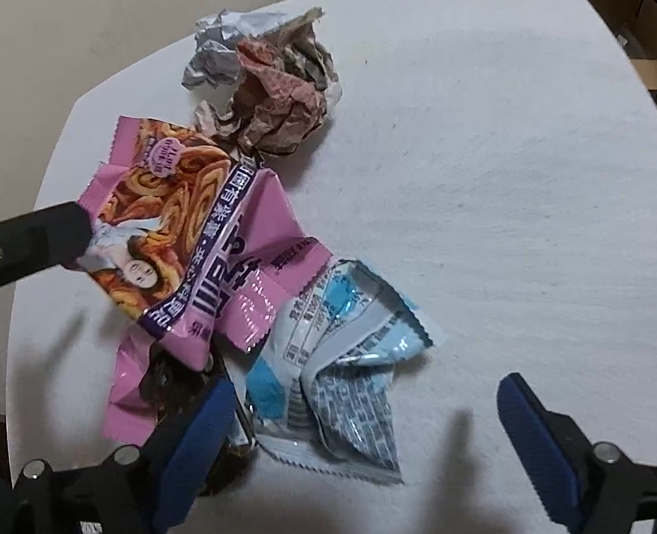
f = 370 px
[request] What distance separates the surface at column 541, row 267 from the camera in millimeters? A rough figure will do.
[reply] About 143 millimetres.
[request] Could you estimate how far the surface at column 296, row 409 is from the camera in millimeters? A rough figure will do.
[reply] About 130 millimetres.
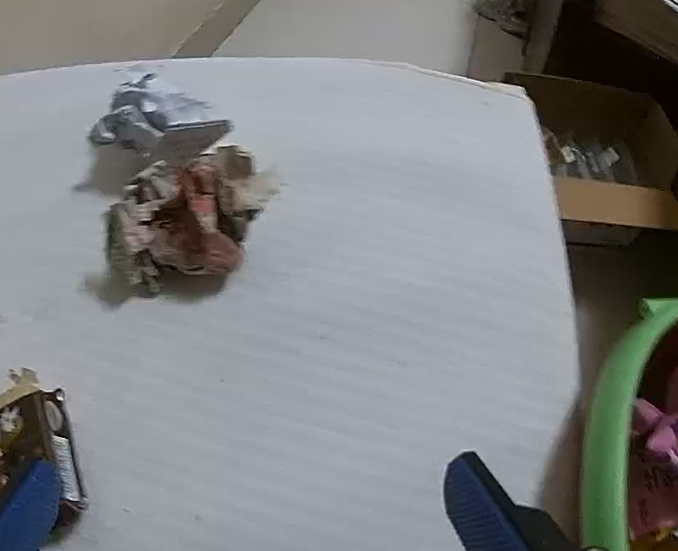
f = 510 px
[request] What distance separates the surface at column 158, row 533 from the camera in millimeters? A rough figure will do.
[reply] About 199 millimetres.
[request] Could you estimate how far the surface at column 55, row 352 is from the camera in millimeters? A rough figure will do.
[reply] About 242 millimetres.
